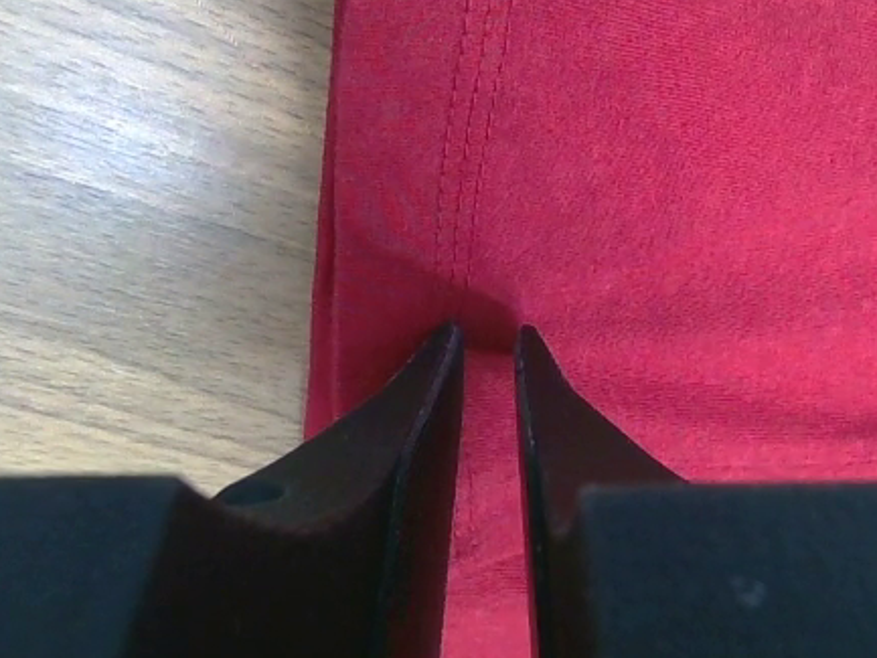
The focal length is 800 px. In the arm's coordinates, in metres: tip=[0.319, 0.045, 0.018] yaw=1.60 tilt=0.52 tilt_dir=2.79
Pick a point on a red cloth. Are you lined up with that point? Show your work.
Red cloth: pixel (821, 221)
Where the gripper would land: (483, 340)
Offset right in the image ≈ 0.067 m
Offset up in the image ≈ 0.019 m
Image right, in the arm's axes = (cos(yaw), sin(yaw)) = (cos(1.60), sin(1.60)) = (-0.029, 1.000)
Image up, in the arm's axes = (-sin(yaw), cos(yaw)) = (-1.000, -0.029)
Move = offset right · image right + offset up · image up = 0.067 · (-0.029, 1.000) + 0.019 · (-1.000, -0.029) = (-0.021, 0.066) m
Goal = tip + move = (0.319, 0.045) + (-0.021, 0.066) = (0.298, 0.111) m
Distance to move = √((-0.021)² + 0.066²) = 0.069 m
Lined up (within 0.02 m)? 0.069 ≥ 0.02, so no
